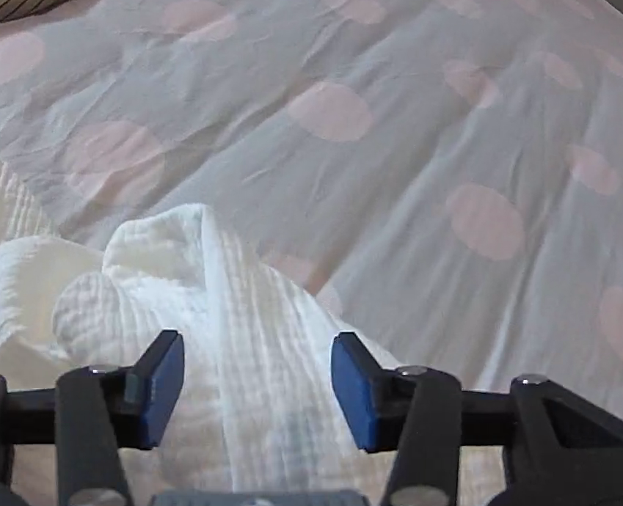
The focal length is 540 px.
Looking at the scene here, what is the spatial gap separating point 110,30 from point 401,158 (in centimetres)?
26.8

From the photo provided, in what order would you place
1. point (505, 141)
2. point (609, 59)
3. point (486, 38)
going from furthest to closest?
point (609, 59), point (486, 38), point (505, 141)

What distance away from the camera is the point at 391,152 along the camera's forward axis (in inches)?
16.59

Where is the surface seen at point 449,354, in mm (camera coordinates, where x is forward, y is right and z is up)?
(329, 85, -63)

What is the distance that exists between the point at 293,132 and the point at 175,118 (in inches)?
3.47

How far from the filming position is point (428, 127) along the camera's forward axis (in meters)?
0.456

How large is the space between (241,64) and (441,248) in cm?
21.9

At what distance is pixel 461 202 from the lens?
0.413 metres

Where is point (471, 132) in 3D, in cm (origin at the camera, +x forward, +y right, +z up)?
(47.0, 14.5, 10.5)

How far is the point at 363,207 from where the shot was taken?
1.243 ft

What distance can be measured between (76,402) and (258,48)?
1.394ft

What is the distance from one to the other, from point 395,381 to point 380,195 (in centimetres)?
29.8

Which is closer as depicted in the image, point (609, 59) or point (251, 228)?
point (251, 228)

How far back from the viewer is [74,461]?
0.211 feet

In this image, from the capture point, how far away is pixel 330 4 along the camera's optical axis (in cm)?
53.7

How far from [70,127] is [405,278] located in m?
0.251

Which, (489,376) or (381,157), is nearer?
(489,376)

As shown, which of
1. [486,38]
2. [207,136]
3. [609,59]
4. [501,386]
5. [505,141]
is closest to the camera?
[501,386]

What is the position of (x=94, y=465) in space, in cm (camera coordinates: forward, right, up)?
(6.4, -2.8, -2.8)

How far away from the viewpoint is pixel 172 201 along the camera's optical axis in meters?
0.339

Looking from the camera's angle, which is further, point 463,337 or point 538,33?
point 538,33

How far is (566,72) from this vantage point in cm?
61.6

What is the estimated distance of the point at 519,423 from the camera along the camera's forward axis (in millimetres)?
83
